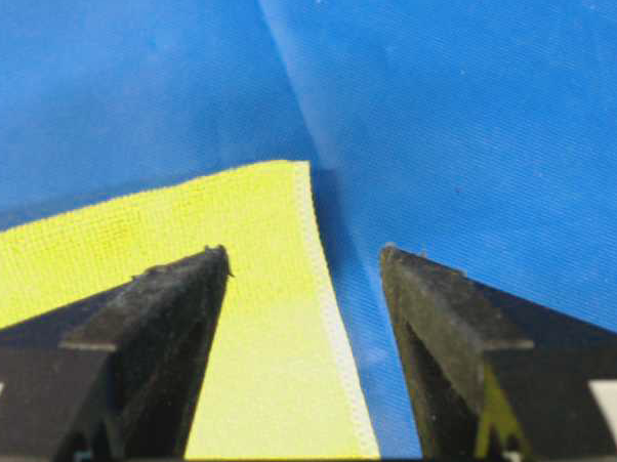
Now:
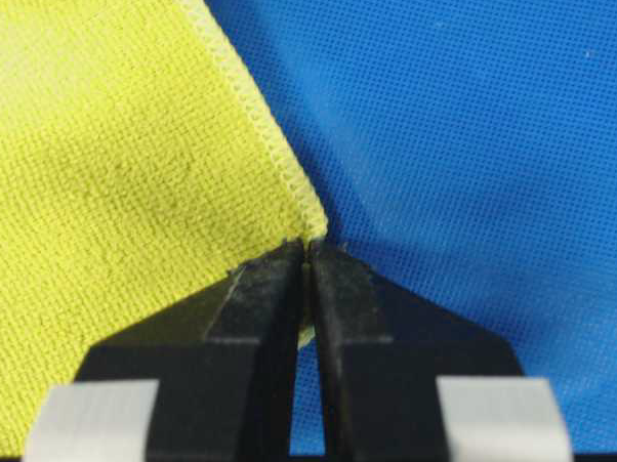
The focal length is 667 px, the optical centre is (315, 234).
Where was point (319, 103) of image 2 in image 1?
hidden
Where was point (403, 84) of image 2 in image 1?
hidden
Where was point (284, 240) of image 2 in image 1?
moved
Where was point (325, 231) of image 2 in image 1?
moved
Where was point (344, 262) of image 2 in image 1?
on the gripper
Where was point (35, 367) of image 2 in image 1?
out of view
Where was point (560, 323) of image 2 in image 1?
out of view
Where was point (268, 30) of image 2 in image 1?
hidden
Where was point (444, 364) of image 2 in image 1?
on the gripper
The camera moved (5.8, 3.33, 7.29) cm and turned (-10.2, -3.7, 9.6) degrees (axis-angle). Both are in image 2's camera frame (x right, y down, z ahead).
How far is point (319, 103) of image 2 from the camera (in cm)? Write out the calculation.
Same point in image 1: hidden, so can't triangulate
Depth ≈ 16.7 cm
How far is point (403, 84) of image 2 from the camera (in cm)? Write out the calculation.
Same point in image 1: hidden, so can't triangulate
Depth ≈ 16.7 cm
